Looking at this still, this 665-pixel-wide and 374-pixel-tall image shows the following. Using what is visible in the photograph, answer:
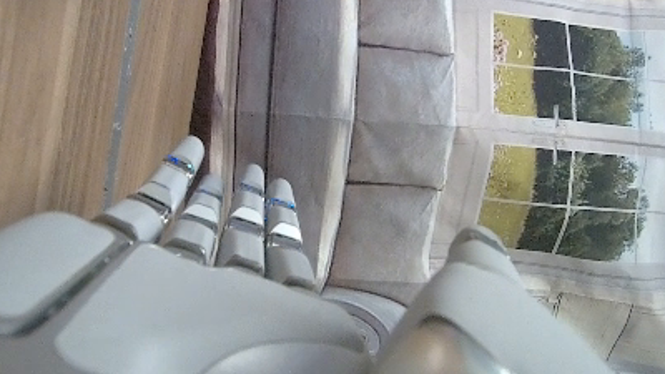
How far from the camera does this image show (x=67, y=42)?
0.610ft

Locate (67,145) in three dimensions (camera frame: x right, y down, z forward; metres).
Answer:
(-0.152, -0.022, 0.201)

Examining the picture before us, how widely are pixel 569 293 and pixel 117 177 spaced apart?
2.284ft

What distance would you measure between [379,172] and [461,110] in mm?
146

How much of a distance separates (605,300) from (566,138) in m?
0.267

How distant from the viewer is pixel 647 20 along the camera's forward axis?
64.1 cm

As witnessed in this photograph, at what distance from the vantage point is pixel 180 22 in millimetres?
389

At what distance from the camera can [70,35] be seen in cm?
18.8

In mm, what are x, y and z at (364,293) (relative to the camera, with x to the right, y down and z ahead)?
(49, 155, 589)

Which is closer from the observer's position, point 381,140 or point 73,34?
point 73,34

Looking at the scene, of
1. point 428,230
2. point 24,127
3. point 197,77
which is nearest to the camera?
point 24,127

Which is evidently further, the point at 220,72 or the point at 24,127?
the point at 220,72

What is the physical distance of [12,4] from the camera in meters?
0.143

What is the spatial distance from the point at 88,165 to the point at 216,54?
1.095 feet

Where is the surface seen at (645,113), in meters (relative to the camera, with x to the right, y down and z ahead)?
(0.495, -0.108, 0.620)

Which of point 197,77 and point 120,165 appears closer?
point 120,165

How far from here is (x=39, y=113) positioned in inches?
6.74

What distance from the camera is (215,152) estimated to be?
1.752ft

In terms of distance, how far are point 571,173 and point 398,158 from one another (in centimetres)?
26.9

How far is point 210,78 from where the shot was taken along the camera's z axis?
1.713 ft

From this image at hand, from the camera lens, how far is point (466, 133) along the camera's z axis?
0.562 metres

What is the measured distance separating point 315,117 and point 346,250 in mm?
197

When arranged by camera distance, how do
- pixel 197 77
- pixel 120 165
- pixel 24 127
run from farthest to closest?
1. pixel 197 77
2. pixel 120 165
3. pixel 24 127
